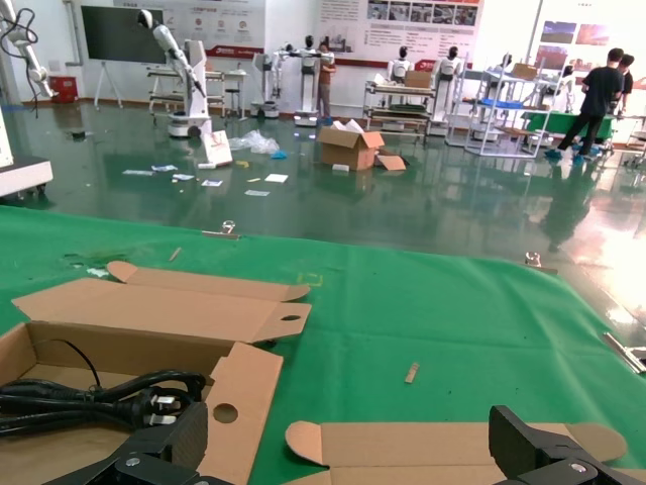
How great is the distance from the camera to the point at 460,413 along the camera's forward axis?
0.396 meters

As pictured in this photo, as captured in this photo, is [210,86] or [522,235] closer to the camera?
[522,235]

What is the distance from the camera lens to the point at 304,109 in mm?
5507

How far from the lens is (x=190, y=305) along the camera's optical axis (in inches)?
19.82

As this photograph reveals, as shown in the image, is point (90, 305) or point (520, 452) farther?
point (90, 305)

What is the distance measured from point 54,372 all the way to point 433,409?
0.391 m

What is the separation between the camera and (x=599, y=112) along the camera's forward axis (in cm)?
442.5

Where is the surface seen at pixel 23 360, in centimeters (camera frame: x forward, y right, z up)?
(39.6, -30.5, -11.6)

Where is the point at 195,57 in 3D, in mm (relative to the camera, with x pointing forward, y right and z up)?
(4251, -1406, 2035)

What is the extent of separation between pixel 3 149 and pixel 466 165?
412.9 centimetres

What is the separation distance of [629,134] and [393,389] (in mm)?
6125

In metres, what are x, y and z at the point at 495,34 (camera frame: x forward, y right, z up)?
(5.031, 2.184, 2.700)

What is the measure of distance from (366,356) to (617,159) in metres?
5.935

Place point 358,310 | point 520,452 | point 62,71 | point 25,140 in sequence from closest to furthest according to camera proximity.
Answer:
1. point 520,452
2. point 358,310
3. point 25,140
4. point 62,71

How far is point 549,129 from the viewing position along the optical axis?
15.798 feet

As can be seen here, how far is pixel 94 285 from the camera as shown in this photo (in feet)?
1.736

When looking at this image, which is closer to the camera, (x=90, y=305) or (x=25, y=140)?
(x=90, y=305)

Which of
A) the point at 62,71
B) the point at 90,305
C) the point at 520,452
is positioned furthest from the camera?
the point at 62,71

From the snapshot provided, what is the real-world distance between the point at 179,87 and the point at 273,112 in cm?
132.0

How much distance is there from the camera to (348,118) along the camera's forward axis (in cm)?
556.3

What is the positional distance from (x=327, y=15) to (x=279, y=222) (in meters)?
3.850

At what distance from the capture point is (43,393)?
33.8 centimetres

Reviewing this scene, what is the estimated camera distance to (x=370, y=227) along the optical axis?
2.841 metres
